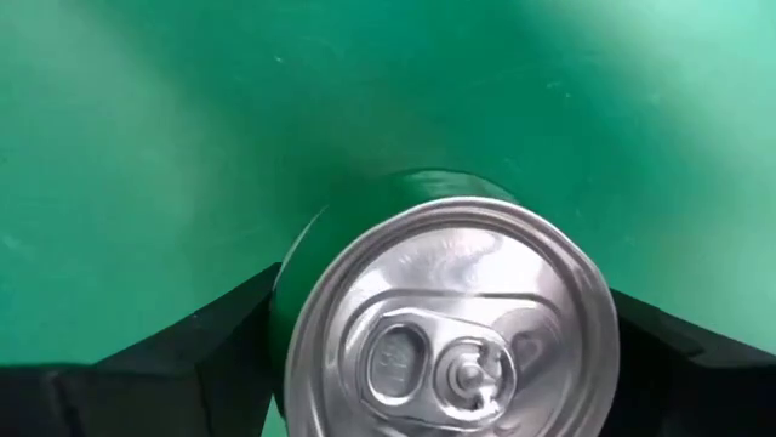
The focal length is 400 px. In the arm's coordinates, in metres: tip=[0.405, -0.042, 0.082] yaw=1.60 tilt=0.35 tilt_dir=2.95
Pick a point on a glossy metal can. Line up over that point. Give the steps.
Glossy metal can: at (449, 317)
Going straight down, the gripper lands at: (423, 281)
Offset right in the picture ≈ -0.003 m
Offset up in the picture ≈ 0.002 m
Picture right, in the arm's axes = (cos(yaw), sin(yaw)) = (cos(1.60), sin(1.60)) = (-0.029, 1.000)
Picture up, in the arm's axes = (-sin(yaw), cos(yaw)) = (-1.000, -0.029)
Move = offset right × picture right + offset up × picture up = -0.003 × (-0.029, 1.000) + 0.002 × (-1.000, -0.029) = (-0.002, -0.003) m
New position = tip + move = (0.405, -0.042) + (-0.002, -0.003) = (0.403, -0.045) m
Distance to move = √((-0.002)² + (-0.003)²) = 0.004 m
Lined up already (within 0.02 m)? 0.004 < 0.02, so yes
